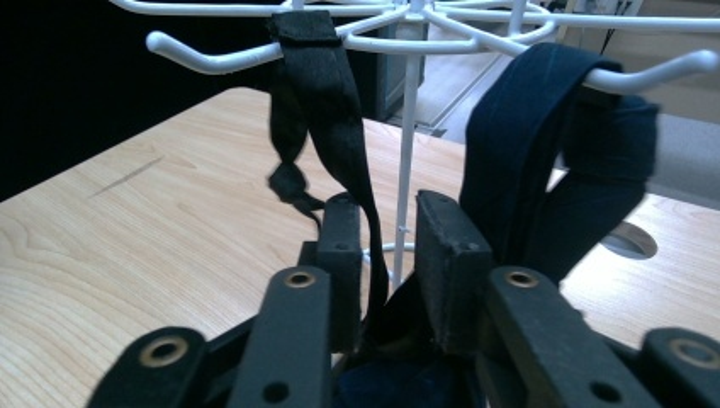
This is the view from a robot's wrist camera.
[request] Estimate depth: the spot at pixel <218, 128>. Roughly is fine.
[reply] 48 centimeters.
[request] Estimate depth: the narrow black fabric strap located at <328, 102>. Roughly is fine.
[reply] 11 centimeters.
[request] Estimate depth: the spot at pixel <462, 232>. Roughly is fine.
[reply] 8 centimeters.
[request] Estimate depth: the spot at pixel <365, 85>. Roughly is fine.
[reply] 143 centimeters.
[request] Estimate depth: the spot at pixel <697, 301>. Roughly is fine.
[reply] 27 centimeters.
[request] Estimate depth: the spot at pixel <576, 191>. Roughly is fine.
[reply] 10 centimeters.
